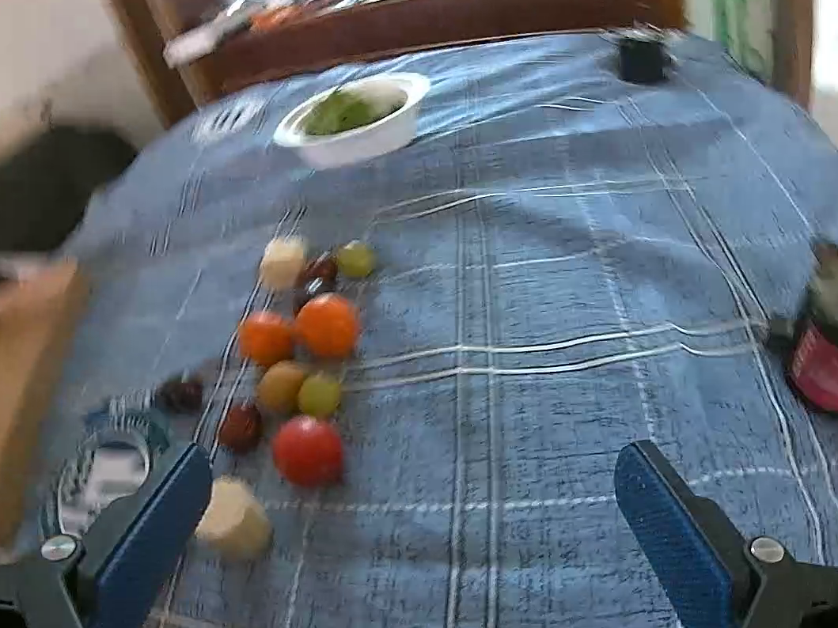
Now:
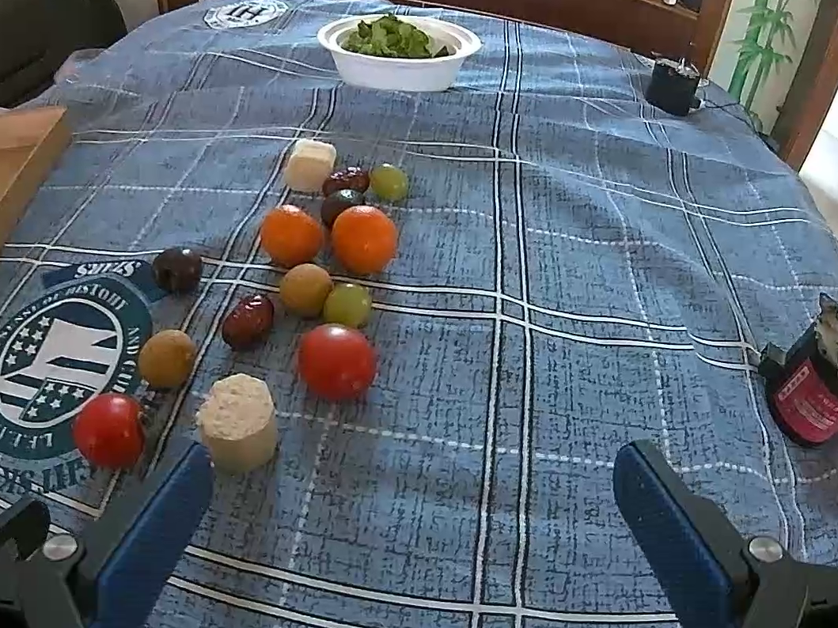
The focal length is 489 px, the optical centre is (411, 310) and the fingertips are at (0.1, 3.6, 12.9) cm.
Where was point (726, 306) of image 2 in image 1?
[722, 283]
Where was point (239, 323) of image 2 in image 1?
[231, 430]
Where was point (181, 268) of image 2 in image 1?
[180, 390]
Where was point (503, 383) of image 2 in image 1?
[469, 438]
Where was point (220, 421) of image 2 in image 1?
[209, 521]
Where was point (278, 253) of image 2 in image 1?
[258, 358]
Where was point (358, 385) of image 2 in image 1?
[326, 469]
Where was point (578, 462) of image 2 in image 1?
[551, 504]
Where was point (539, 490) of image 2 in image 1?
[508, 542]
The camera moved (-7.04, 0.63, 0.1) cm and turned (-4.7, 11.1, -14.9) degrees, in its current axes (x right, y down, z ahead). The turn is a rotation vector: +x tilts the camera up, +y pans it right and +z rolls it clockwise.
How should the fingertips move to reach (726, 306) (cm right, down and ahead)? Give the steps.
In image 1: (722, 283)
Lens distortion: too large to triangulate
Estimated depth ≈ 25.4 cm
Right of the camera ≈ 19.3 cm
Down from the camera ≈ -0.2 cm
Offset = (right, down, depth) - fingertips = (19.3, -0.2, 25.4) - (0.1, 3.6, 12.9) = (19.2, -3.8, 12.5) cm
Would the fingertips close on that exact spot? no
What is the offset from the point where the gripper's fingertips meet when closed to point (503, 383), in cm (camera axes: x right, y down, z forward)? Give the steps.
In image 1: (469, 438)
Lens distortion: small
With the camera's turn undone = (469, 438) rotated by (4.7, -11.1, 14.9) degrees = (346, 395)
Parallax in x = 346 - 503 = -157 px
Pixels from centre = 346 - 411 = -65 px
Depth = (focal length · move right - pixels from centre · move ahead) / parallax = (489 · (-7.04) - (-65) · 0.1) / (-157) = (-3442.56 - (-6.5)) / (-157) = -3436.06 / (-157) = 21.9 cm
Right of the camera ≈ 4.2 cm
Down from the camera ≈ 3.4 cm
Offset = (right, down, depth) - fingertips = (4.2, 3.4, 21.9) - (0.1, 3.6, 12.9) = (4.1, -0.2, 9.0) cm
Would the fingertips close on that exact spot? no
